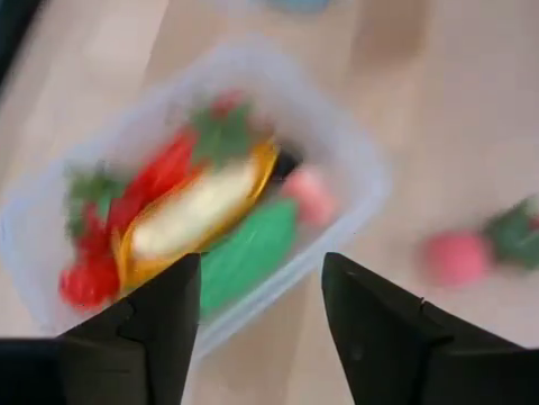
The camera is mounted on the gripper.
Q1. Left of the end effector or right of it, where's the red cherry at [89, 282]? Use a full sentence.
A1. With respect to the fingers, the red cherry at [89, 282] is located on the left.

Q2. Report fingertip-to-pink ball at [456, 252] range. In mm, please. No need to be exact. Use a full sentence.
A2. The gap between the jaw tips and the pink ball at [456, 252] is about 129 mm.

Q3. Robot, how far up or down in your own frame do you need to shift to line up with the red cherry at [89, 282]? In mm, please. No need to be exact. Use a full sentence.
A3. In the gripper's frame, the red cherry at [89, 282] sits relative to its pointing line, up or down, at 38 mm down.

